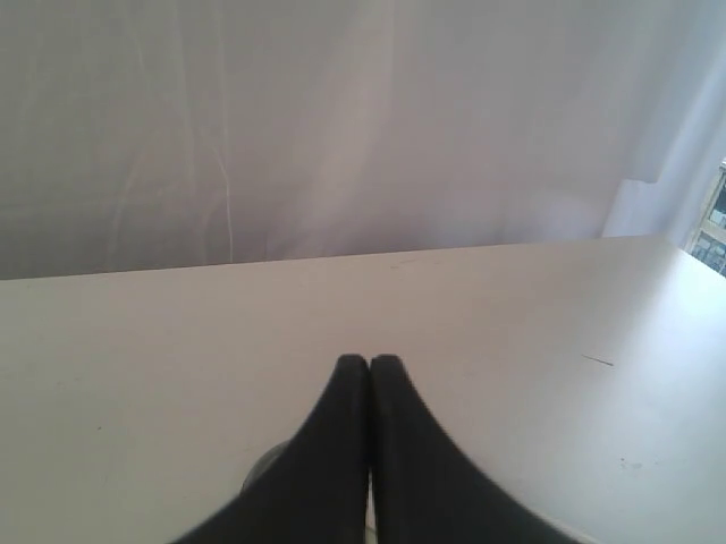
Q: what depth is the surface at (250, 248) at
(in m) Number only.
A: 0.795
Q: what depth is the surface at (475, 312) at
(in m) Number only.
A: 0.730
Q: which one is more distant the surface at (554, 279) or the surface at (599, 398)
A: surface at (554, 279)
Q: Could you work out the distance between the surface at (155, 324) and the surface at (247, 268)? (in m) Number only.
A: 0.164
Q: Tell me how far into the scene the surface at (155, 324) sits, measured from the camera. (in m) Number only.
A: 0.630
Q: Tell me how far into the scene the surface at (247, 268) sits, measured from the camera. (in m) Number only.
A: 0.764
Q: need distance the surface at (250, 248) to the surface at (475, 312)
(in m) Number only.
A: 0.326
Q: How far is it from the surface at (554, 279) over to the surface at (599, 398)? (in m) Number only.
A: 0.260
